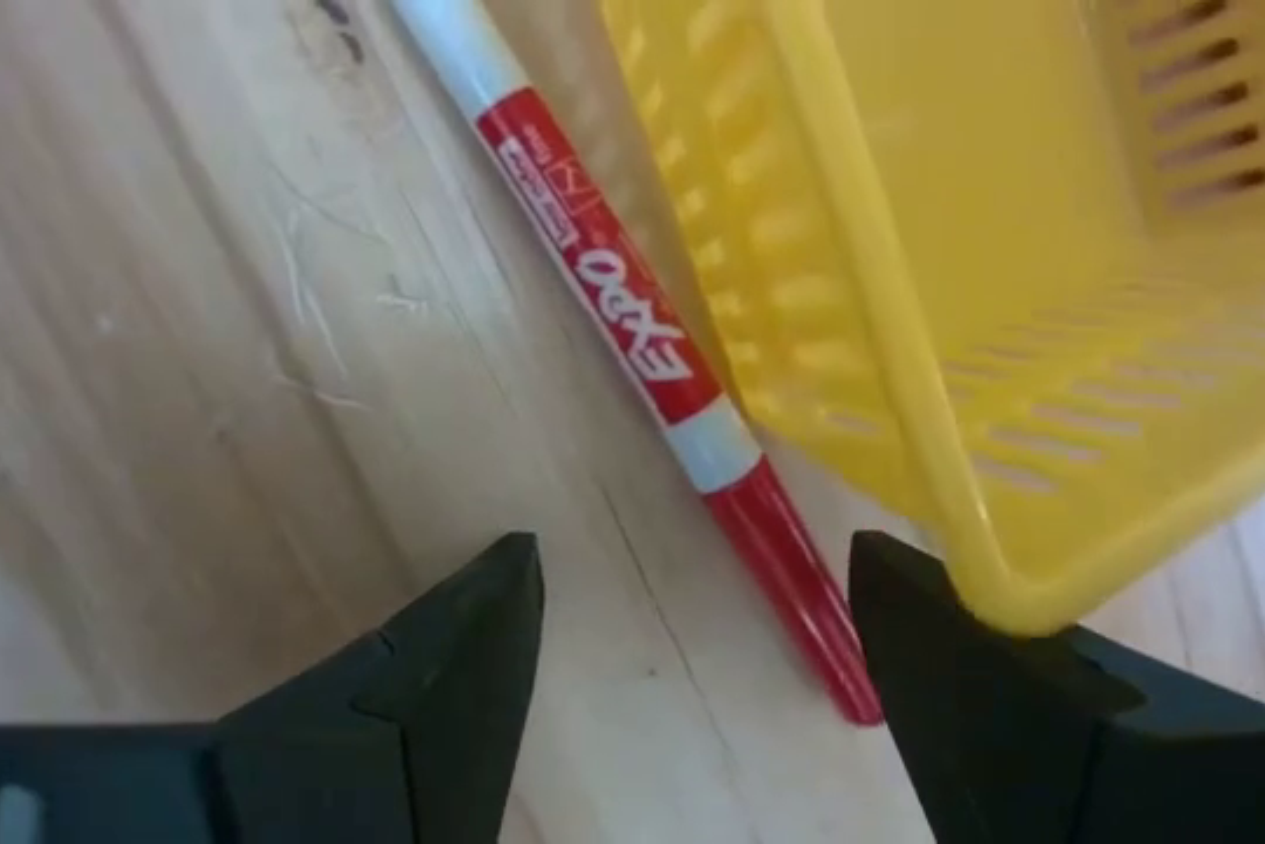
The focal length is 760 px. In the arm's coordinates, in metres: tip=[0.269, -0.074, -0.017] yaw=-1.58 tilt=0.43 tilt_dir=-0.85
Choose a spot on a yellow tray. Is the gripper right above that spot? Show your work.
Yellow tray: pixel (1022, 198)
Where the gripper would land: (687, 550)
Offset right in the image ~ 0.058 m
Offset up in the image ~ 0.055 m
Image right, in the arm's axes = (cos(yaw), sin(yaw)) = (cos(-1.58), sin(-1.58)) = (-0.009, -1.000)
Image up, in the arm's axes = (-sin(yaw), cos(yaw)) = (1.000, -0.009)
Move = offset right * image right + offset up * image up = 0.058 * (-0.009, -1.000) + 0.055 * (1.000, -0.009) = (0.054, -0.058) m
Target = tip + move = (0.269, -0.074) + (0.054, -0.058) = (0.323, -0.132) m
Distance to move = sqrt(0.054**2 + (-0.058)**2) = 0.079 m
Lined up (within 0.02 m)? 0.079 >= 0.02, so no
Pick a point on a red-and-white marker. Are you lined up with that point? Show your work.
Red-and-white marker: pixel (610, 280)
Where the gripper would land: (687, 550)
Offset right in the image ~ -0.014 m
Offset up in the image ~ 0.038 m
Image right, in the arm's axes = (cos(yaw), sin(yaw)) = (cos(-1.58), sin(-1.58)) = (-0.009, -1.000)
Image up, in the arm's axes = (-sin(yaw), cos(yaw)) = (1.000, -0.009)
Move = offset right * image right + offset up * image up = -0.014 * (-0.009, -1.000) + 0.038 * (1.000, -0.009) = (0.038, 0.014) m
Target = tip + move = (0.269, -0.074) + (0.038, 0.014) = (0.307, -0.060) m
Distance to move = sqrt(0.038**2 + 0.014**2) = 0.040 m
Lined up (within 0.02 m)? 0.040 >= 0.02, so no
